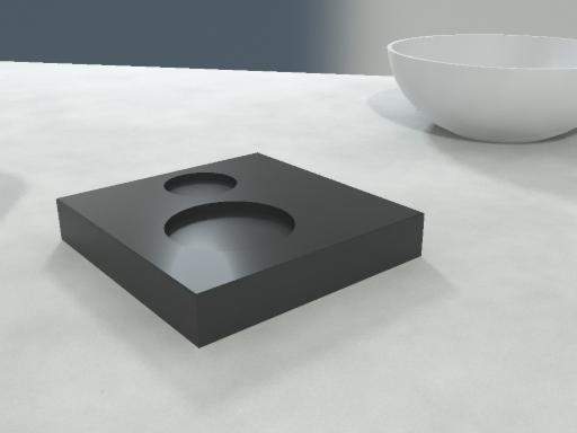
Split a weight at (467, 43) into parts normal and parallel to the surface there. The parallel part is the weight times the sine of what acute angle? 78 deg
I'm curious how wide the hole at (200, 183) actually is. 33 mm
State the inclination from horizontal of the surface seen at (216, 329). 90 deg
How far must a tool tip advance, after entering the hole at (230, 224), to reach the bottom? 5 mm
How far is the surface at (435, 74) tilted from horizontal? 77 deg
